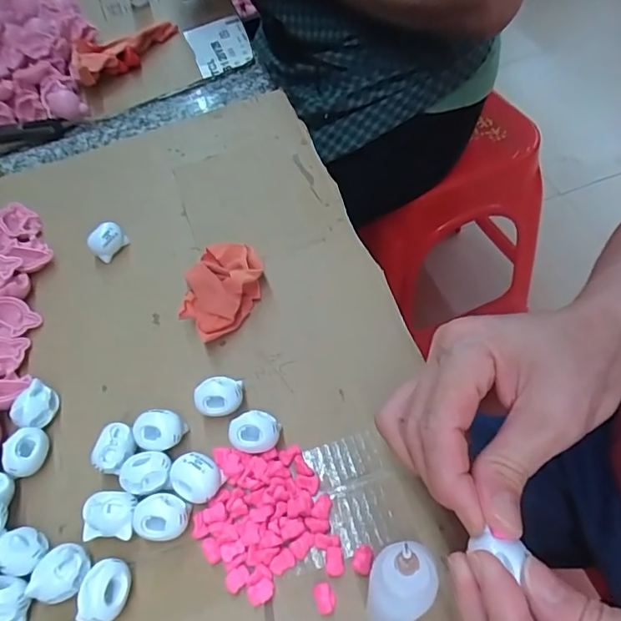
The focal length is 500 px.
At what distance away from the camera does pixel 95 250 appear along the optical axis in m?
0.351

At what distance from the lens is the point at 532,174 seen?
0.747m

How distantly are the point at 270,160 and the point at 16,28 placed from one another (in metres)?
0.330

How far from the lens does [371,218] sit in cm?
70.6

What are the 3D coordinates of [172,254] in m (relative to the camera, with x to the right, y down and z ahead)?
(-0.099, -0.041, 0.358)

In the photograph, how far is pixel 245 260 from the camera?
32.1cm

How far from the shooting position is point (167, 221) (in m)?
0.378

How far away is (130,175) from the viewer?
1.370 ft

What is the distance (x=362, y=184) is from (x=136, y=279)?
394 mm

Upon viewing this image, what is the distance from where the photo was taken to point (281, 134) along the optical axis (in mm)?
415

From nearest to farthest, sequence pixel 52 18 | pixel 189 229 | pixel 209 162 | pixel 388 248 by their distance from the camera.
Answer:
pixel 189 229 → pixel 209 162 → pixel 52 18 → pixel 388 248

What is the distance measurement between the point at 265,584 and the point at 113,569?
0.230 feet

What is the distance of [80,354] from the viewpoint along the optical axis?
31.5 centimetres

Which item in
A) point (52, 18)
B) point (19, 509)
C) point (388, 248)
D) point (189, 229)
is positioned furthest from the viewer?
point (388, 248)

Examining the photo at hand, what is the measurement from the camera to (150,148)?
1.412 ft

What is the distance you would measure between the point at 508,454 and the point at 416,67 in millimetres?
503

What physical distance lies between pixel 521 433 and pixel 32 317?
30.4 centimetres

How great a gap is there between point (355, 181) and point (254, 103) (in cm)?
23.3

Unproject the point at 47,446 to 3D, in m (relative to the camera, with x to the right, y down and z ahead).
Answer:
(-0.147, 0.075, 0.277)

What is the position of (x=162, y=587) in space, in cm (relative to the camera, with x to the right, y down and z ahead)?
(-7.0, 13.1, 23.6)

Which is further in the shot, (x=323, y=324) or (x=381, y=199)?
(x=381, y=199)

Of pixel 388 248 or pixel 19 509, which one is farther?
pixel 388 248

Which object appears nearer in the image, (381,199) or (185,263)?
(185,263)
